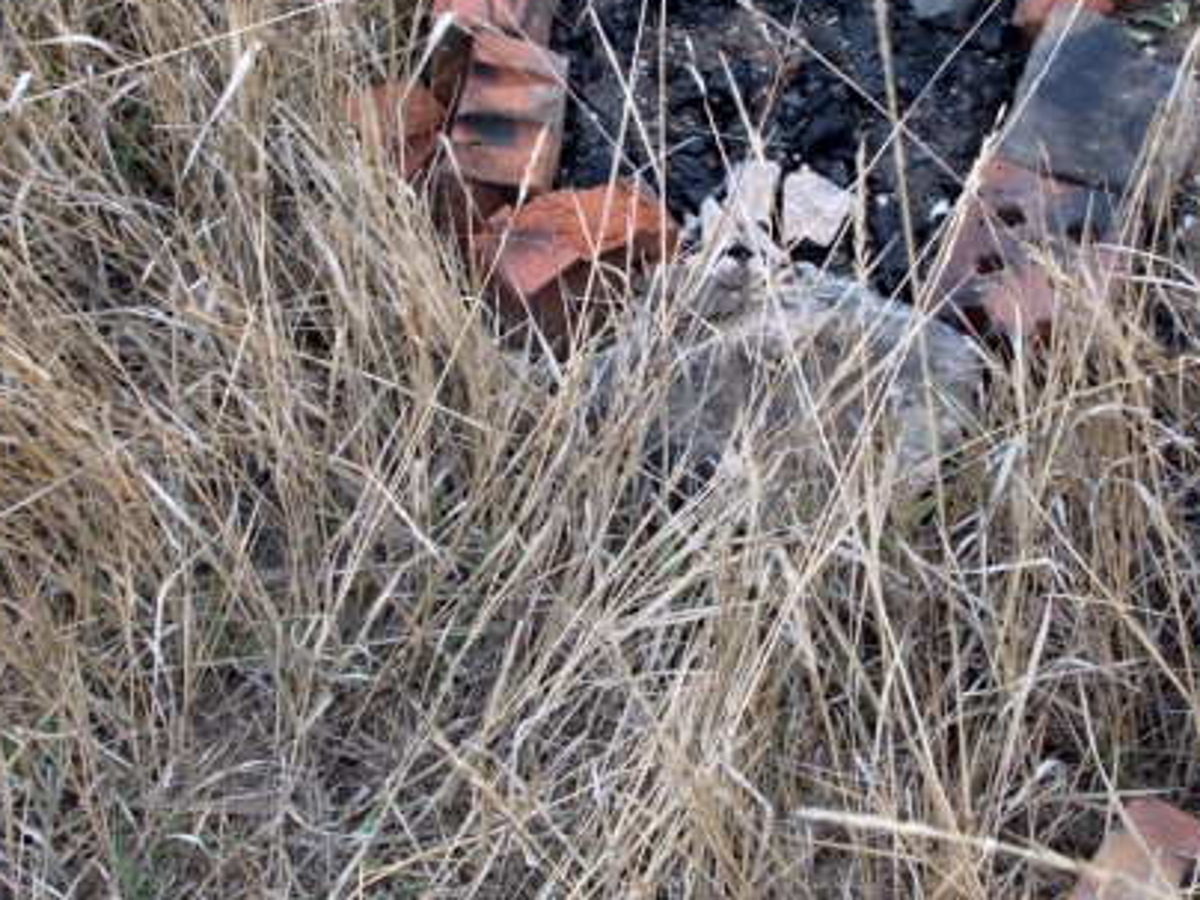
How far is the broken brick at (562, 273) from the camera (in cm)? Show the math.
Edge pixels: (507, 330), (658, 198)
Physical span ≈ 21.9 cm
Apparent span = √((658 − 507)² + (330 − 198)²) = 201 px
Focal length ≈ 2320 px
Distance from the camera = focal length × physical span / apparent span = 2320 × 21.9 / 201 = 252.8 cm
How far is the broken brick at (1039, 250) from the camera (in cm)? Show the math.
Edge pixels: (946, 225), (1116, 277)
Physical span ≈ 19.2 cm
Apparent span = √((1116 − 946)² + (277 − 225)²) = 178 px
Distance from the camera = focal length × physical span / apparent span = 2320 × 19.2 / 178 = 250.2 cm
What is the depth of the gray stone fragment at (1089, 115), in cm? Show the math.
Edge pixels: (1016, 90), (1183, 146)
Physical span ≈ 20.0 cm
Apparent span = √((1183 − 1016)² + (146 − 90)²) = 176 px
Distance from the camera = focal length × physical span / apparent span = 2320 × 20.0 / 176 = 263.6 cm
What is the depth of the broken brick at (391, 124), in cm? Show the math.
Edge pixels: (355, 94), (426, 175)
Physical span ≈ 12.1 cm
Apparent span = √((426 − 355)² + (175 − 94)²) = 108 px
Distance from the camera = focal length × physical span / apparent span = 2320 × 12.1 / 108 = 259.9 cm
